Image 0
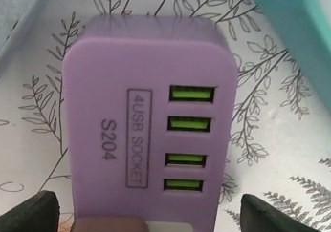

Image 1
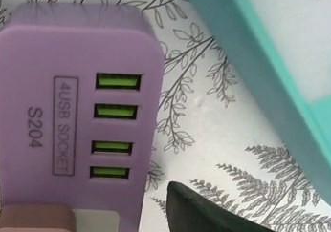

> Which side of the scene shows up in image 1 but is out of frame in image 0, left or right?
right
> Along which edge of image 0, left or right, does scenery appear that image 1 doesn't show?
left
